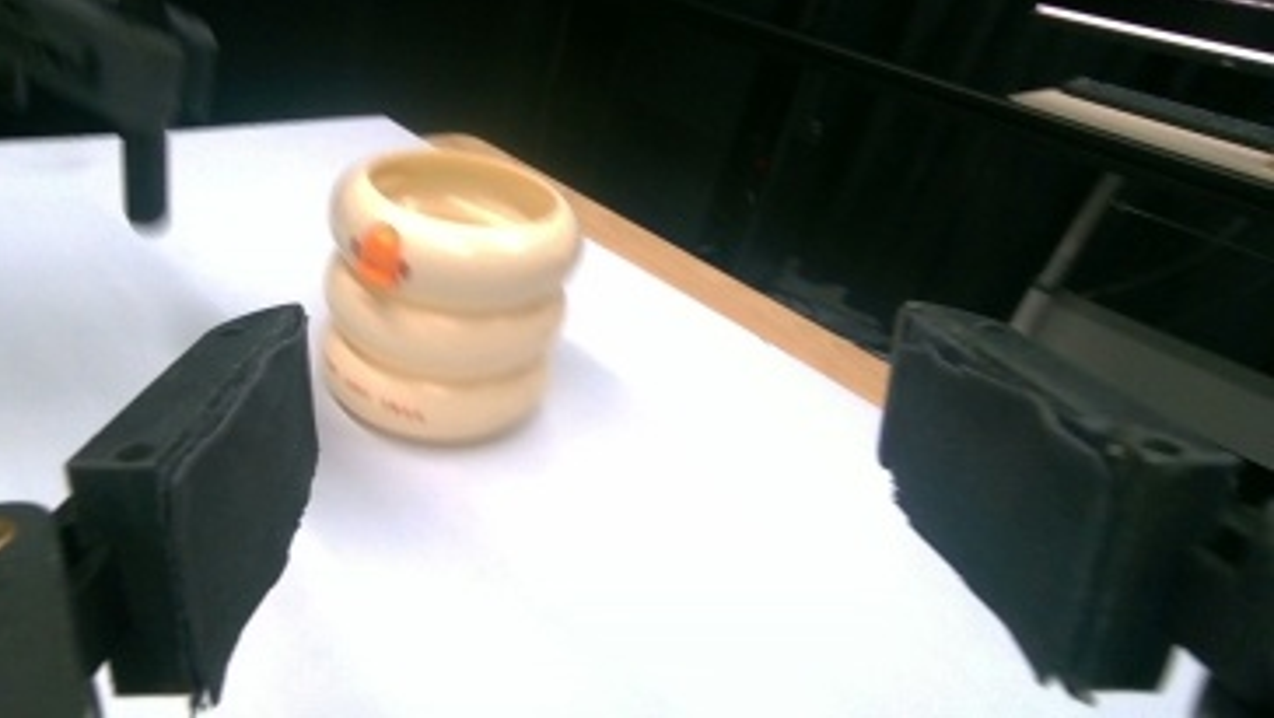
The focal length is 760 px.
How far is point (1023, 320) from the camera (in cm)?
146.0
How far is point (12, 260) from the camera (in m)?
0.373
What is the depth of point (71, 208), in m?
0.428
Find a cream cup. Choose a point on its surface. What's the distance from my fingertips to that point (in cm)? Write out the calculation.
Where the fingertips would meet: at (590, 341), depth ≈ 11.2 cm
Cream cup: at (463, 257), depth ≈ 27.4 cm
Forward = object depth - fingertip depth = 27.4 - 11.2 = 16.2 cm
Right of the fingertips ≈ -3.3 cm
Down from the fingertips ≈ -2.1 cm
Distance = √(forward² + right² + down²) = √(16.2² + (-3.3)² + (-2.1)²) = 16.7 cm
